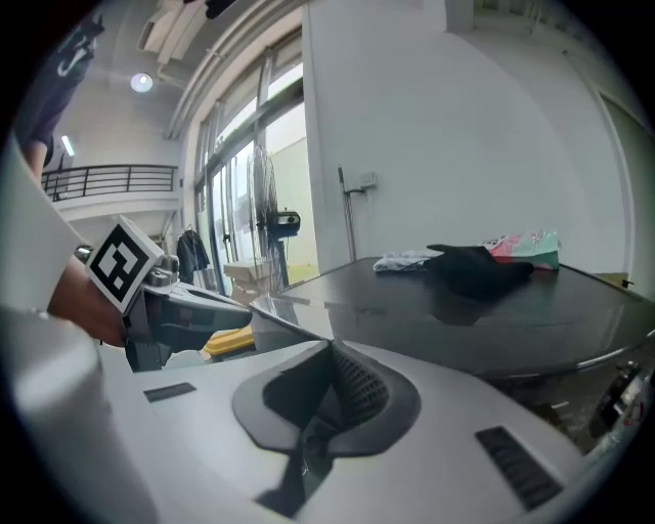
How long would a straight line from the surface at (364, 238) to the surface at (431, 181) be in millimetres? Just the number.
469
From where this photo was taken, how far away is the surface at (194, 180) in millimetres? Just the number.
2796
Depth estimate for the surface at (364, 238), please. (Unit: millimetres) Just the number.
862
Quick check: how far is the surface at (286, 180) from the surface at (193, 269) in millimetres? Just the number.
2595
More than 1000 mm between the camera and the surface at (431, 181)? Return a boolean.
False
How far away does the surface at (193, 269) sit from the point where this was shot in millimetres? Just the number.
2456
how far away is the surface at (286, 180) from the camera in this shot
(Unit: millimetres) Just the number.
1492
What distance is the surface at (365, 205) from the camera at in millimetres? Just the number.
827
